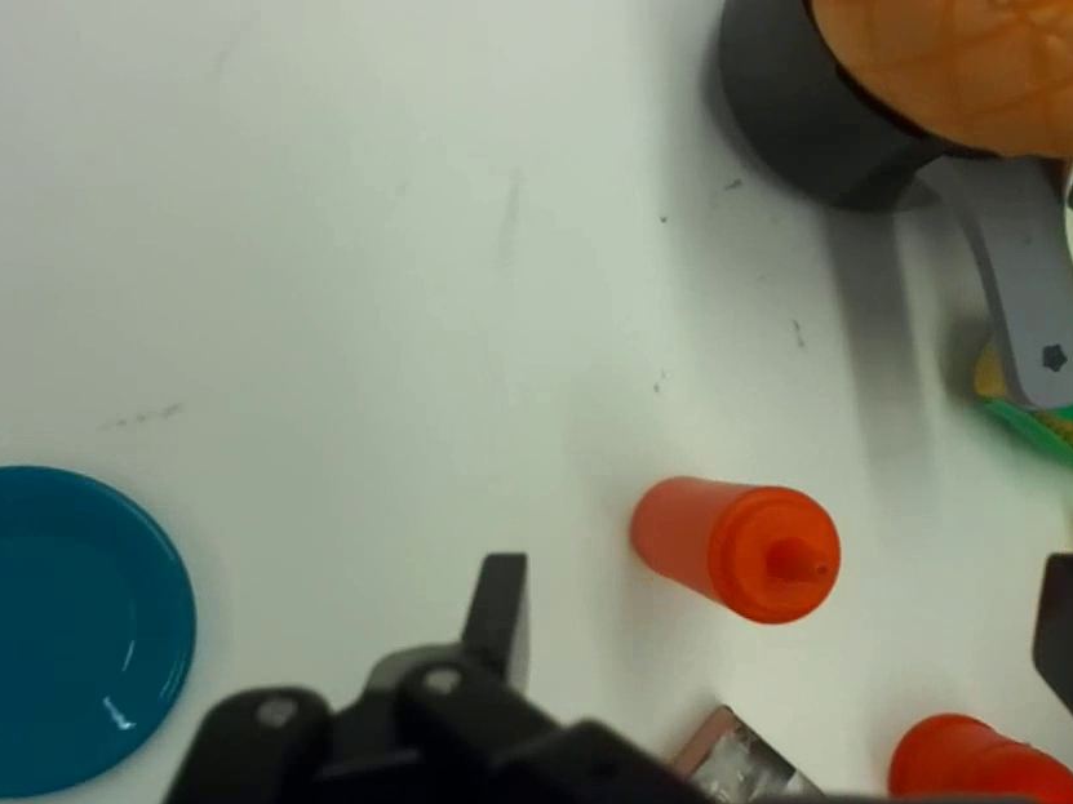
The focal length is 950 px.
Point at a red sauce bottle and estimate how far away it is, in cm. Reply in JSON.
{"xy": [714, 545], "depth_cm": 24.7}
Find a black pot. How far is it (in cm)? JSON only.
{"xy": [811, 123], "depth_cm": 29.6}
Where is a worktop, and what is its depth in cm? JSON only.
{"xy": [346, 324], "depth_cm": 30.8}
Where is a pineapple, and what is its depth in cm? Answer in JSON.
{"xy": [1018, 65], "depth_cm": 21.6}
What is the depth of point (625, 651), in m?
0.32
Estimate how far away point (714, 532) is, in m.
0.25
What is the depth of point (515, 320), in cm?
31.6
